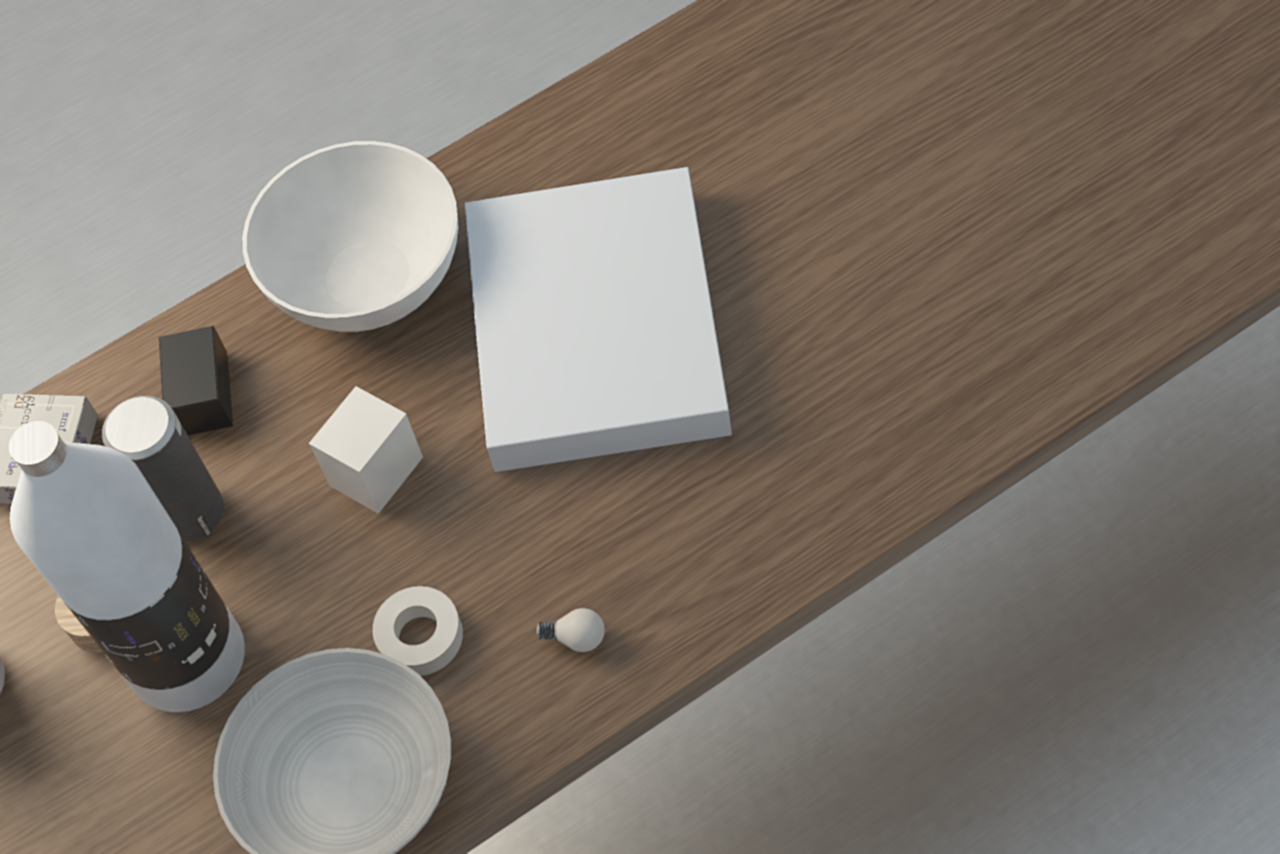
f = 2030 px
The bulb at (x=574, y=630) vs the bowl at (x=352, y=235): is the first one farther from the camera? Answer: nope
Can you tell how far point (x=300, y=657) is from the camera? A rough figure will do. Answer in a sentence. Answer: Point (x=300, y=657) sits 5 feet from the camera.
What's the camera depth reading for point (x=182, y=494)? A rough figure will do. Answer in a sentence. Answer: Seen from the camera, point (x=182, y=494) lies at a depth of 5 feet.
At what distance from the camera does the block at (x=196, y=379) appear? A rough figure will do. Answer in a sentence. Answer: The distance between the lens and the block at (x=196, y=379) is 5 feet.
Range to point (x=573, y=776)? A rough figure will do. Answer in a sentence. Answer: From the lens, point (x=573, y=776) is about 5 feet away.
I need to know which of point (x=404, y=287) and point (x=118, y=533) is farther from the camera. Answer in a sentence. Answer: Ranking point (x=404, y=287) and point (x=118, y=533) by depth, the farther comes out as point (x=404, y=287).
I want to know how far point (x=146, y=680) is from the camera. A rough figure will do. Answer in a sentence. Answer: The distance between the lens and point (x=146, y=680) is 5 feet.
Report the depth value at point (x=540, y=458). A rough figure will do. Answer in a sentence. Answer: The range from the camera to point (x=540, y=458) is 5 feet.
